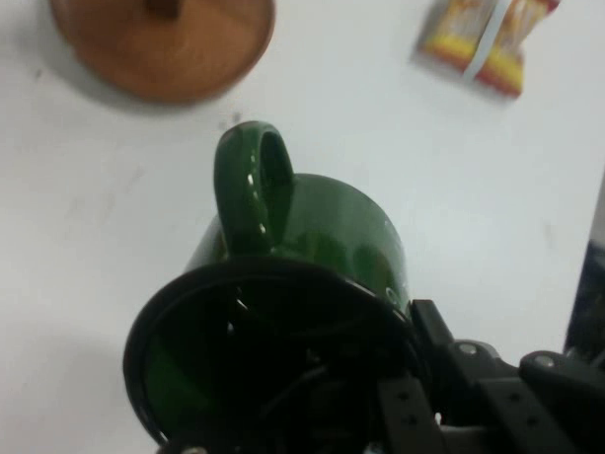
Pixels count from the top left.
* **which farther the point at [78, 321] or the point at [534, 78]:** point at [534, 78]
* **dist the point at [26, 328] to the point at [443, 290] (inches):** 10
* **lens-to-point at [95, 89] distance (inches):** 15
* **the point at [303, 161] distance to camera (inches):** 16
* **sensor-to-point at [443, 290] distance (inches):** 16
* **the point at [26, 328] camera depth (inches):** 14
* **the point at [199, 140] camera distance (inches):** 16
